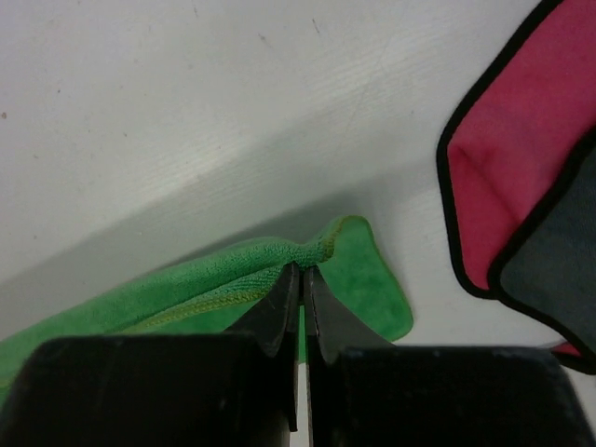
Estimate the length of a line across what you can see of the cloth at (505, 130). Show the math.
Real size ≈ 8.3 cm
Opposite edges: (460, 103), (562, 164)
Apparent size = √((562 - 460)² + (164 - 103)²) = 119 px
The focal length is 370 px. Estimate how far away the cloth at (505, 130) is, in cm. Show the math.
Distance = focal length · real size / apparent size = 370 · 8.3 / 119 = 25.8 cm
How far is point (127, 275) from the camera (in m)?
0.378
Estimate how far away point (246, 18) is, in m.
0.282
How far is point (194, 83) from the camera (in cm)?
30.5
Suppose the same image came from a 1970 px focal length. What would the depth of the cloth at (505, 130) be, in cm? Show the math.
Distance = focal length · real size / apparent size = 1970 · 8.3 / 119 = 137.4 cm
